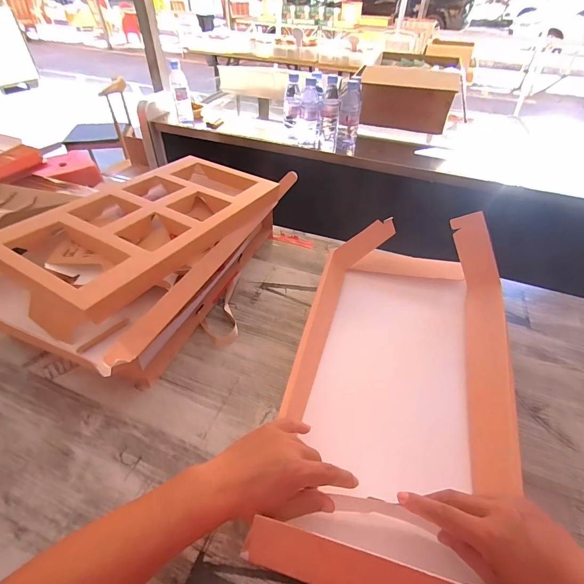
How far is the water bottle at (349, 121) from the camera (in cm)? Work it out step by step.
Edges: (352, 78), (345, 154)
Real span ≈ 23.5 cm
Span in pixels = √((352 - 345)² + (154 - 78)²) = 76 px
Focal length ≈ 330 px
Distance = focal length × real span / span in pixels = 330 × 23.5 / 76 = 102.0 cm
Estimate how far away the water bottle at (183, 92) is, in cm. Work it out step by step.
Edges: (172, 59), (188, 124)
Real span ≈ 23.1 cm
Span in pixels = √((188 - 172)² + (124 - 59)²) = 67 px
Distance = focal length × real span / span in pixels = 330 × 23.1 / 67 = 113.8 cm
